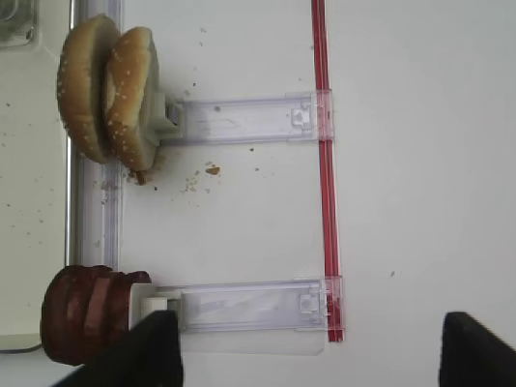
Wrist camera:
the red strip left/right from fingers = Right: 0.9 cm.
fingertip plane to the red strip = 29.4 cm.
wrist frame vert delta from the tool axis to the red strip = Up: 5.7 cm.
